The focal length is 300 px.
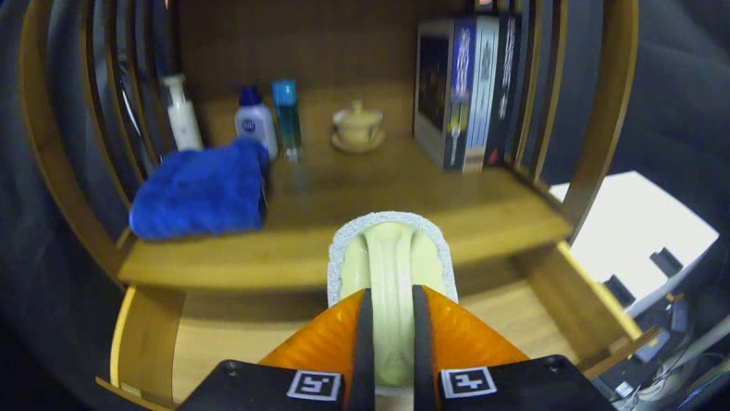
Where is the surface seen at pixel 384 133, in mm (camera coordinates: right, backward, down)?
(37, -563, -159)

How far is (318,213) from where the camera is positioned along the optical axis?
365mm

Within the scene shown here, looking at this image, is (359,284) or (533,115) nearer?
(359,284)

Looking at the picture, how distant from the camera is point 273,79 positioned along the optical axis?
470 millimetres

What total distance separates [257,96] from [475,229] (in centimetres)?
39.4

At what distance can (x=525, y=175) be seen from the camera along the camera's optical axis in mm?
381

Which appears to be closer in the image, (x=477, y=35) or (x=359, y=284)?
(x=359, y=284)

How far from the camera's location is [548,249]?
31.8 centimetres

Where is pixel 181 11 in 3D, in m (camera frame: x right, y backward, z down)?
(-0.357, -0.346, -0.377)

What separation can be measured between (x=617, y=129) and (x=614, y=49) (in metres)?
0.088

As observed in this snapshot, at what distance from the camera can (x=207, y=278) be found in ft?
0.886

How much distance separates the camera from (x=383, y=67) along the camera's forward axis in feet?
1.583

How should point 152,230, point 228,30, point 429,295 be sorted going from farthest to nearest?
1. point 228,30
2. point 152,230
3. point 429,295

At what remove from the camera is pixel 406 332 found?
11.3 centimetres

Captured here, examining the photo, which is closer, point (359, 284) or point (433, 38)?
point (359, 284)

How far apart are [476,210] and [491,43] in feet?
0.840

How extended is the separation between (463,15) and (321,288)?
40.7cm

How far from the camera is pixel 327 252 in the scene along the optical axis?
30.8 cm

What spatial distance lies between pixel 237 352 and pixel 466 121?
468mm

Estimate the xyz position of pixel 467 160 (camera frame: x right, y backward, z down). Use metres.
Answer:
(0.155, -0.427, -0.075)

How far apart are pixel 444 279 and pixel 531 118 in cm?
33.0

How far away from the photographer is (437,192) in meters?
0.396

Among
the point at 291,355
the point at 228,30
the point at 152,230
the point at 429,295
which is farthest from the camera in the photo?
the point at 228,30
